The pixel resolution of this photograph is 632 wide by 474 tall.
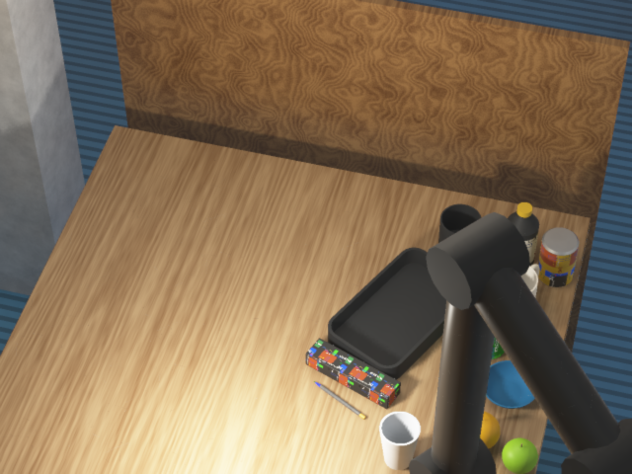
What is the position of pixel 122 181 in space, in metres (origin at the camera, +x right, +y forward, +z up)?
(-0.419, 3.511, 0.121)

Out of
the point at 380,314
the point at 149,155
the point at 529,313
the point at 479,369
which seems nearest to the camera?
the point at 529,313

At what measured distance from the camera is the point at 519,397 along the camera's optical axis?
123.10 inches

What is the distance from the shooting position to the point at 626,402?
13.572ft

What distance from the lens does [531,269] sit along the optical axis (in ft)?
10.545

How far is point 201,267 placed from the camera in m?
3.352

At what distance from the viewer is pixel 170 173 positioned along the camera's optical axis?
3.526 metres

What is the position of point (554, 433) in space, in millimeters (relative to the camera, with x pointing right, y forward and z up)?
(601, 4078, -494)

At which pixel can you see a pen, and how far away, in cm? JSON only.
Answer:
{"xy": [342, 401], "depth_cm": 312.0}

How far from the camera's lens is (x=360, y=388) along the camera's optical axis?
3121mm

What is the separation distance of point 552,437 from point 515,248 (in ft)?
5.923

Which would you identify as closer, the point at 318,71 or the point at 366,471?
the point at 366,471

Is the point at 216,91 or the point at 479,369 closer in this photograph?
the point at 479,369

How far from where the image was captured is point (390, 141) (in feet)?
11.660

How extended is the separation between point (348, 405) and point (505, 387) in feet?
1.012

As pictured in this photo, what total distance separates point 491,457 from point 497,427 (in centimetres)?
22.1

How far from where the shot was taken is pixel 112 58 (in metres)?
4.988

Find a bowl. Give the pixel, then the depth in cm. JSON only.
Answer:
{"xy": [508, 386], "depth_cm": 314.4}

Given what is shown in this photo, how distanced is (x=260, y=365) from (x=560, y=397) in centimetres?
99.9
